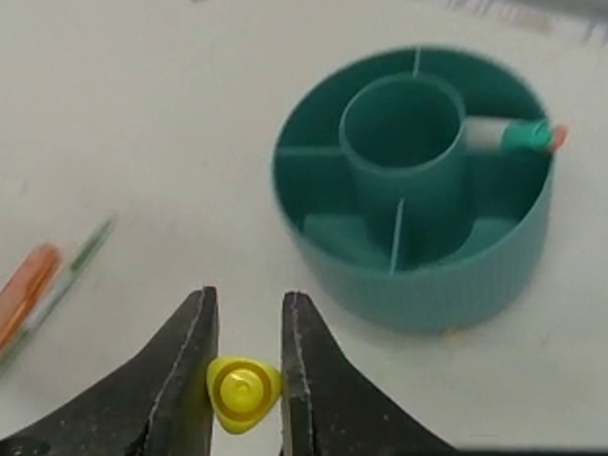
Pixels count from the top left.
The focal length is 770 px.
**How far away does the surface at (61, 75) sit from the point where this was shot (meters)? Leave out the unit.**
0.650

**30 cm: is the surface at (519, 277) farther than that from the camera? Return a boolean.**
true

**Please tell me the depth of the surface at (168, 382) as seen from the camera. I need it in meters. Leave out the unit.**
0.098

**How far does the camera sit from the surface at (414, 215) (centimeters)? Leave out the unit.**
40.0

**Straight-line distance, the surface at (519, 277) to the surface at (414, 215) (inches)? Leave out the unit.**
2.7

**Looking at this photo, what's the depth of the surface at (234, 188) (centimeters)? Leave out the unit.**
54.1

